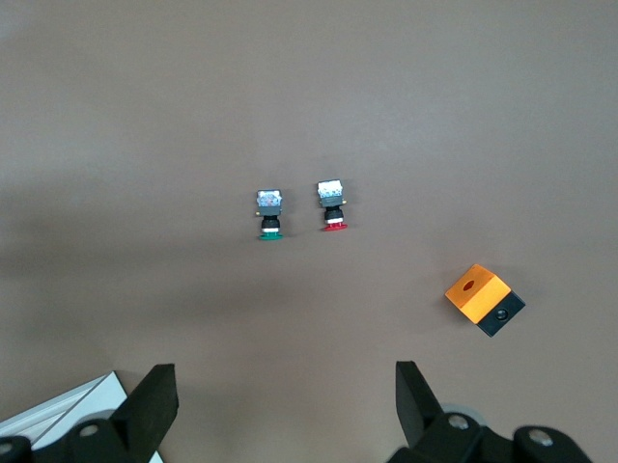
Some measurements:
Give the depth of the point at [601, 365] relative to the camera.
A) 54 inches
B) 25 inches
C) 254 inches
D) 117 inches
B

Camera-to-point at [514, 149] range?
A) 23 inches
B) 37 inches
A

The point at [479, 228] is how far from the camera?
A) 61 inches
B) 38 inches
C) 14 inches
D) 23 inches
D

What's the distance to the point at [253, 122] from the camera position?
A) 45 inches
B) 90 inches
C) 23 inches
C

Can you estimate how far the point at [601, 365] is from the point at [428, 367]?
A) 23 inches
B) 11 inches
B

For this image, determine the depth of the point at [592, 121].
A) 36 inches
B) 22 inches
B

